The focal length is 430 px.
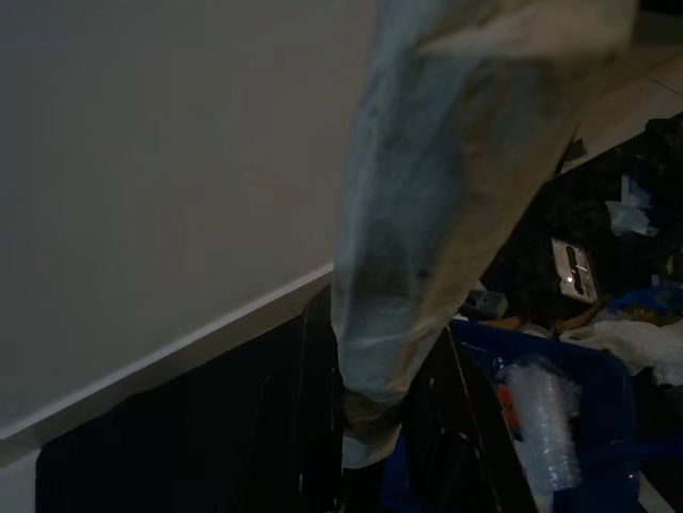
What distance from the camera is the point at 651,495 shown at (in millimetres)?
549

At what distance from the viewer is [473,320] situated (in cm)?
72.3

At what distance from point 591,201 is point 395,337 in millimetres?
870

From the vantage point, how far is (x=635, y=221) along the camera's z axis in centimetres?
73.4

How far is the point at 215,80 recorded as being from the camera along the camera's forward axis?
397mm

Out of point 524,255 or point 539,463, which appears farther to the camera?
point 524,255

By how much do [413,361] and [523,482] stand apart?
2.2 cm

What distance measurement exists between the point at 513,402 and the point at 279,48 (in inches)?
21.61

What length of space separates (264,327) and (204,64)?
484 millimetres

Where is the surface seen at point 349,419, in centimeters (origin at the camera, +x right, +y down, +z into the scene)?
(0.1, 2.8, 7.4)

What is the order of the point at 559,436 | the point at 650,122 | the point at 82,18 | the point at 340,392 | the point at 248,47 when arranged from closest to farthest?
the point at 340,392, the point at 82,18, the point at 248,47, the point at 559,436, the point at 650,122

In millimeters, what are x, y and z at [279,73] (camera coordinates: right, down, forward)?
(-62, -181, 422)

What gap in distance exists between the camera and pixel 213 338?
0.718 metres

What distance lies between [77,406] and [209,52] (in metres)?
0.603

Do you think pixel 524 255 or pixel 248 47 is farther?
pixel 524 255

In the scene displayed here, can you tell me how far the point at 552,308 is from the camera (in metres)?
0.698

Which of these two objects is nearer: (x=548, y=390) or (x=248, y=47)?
(x=248, y=47)

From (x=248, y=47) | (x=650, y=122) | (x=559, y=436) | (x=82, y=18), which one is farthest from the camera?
(x=650, y=122)

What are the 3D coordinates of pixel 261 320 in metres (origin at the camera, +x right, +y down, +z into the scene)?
(-0.139, 0.111, 0.743)

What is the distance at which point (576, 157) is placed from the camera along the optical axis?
895 mm

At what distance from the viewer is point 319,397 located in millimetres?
63

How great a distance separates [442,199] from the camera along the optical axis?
53mm

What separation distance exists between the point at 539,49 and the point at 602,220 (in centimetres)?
86.6
